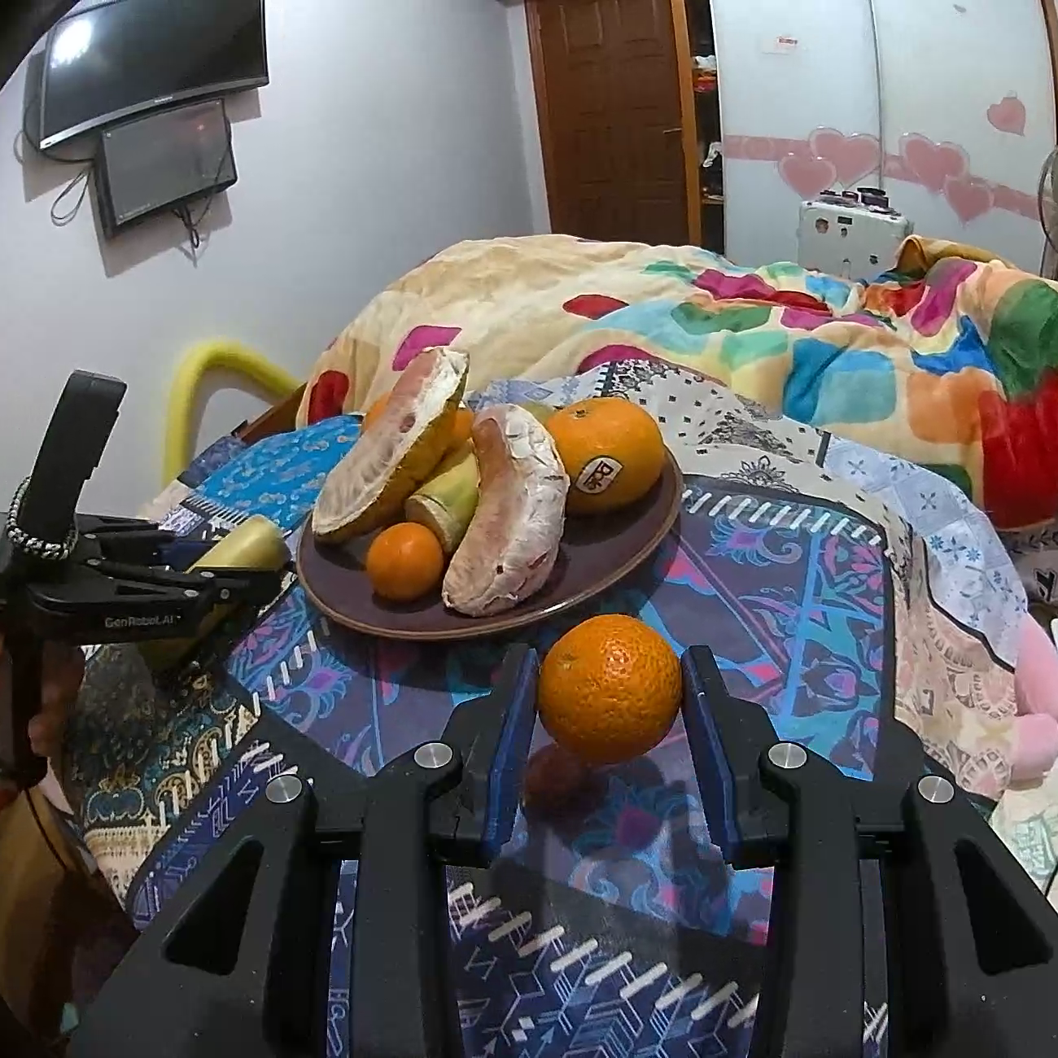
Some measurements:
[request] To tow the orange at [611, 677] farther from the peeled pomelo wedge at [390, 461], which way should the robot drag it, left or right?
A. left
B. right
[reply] B. right
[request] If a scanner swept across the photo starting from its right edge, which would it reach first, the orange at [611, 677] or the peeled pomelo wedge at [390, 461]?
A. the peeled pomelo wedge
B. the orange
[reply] B. the orange
